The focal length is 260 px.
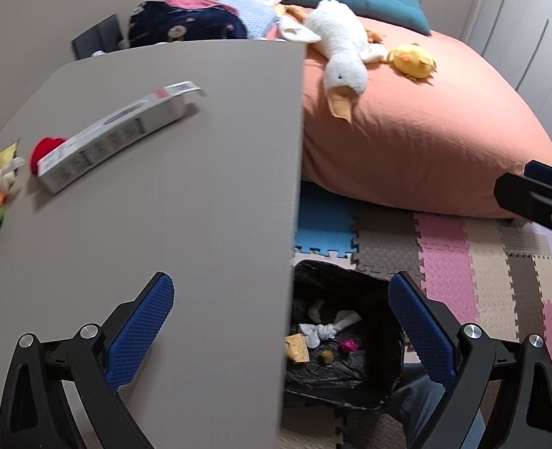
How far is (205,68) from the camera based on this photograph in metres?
0.272

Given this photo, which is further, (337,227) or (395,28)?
(395,28)

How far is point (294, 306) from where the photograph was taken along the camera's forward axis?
765 mm

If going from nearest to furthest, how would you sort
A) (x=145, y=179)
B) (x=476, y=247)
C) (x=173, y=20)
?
(x=145, y=179)
(x=173, y=20)
(x=476, y=247)

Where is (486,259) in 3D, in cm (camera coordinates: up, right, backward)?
(-18.7, 99.3, -94.9)

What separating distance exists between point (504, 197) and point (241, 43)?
0.373 metres

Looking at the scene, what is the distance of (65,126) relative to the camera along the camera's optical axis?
221 millimetres

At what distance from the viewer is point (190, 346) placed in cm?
12.6

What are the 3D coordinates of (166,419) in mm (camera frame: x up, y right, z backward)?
(-105, -59, -103)

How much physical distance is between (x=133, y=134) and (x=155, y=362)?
18.0 centimetres

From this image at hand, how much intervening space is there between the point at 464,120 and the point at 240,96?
93.4 cm

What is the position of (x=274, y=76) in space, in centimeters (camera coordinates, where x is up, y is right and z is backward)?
(16.5, -0.3, -26.2)

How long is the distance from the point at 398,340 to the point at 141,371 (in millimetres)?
675

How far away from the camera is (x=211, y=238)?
160 mm

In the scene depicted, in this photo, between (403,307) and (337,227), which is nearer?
(403,307)

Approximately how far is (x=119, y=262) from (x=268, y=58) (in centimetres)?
29.0

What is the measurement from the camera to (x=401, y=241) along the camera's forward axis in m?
0.993

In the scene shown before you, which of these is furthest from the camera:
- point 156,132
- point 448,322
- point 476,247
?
point 476,247

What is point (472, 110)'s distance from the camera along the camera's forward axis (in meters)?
0.787

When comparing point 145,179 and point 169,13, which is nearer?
point 145,179

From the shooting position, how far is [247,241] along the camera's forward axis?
0.525 ft

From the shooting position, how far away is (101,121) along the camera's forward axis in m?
0.179

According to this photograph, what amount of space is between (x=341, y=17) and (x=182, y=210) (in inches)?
43.45
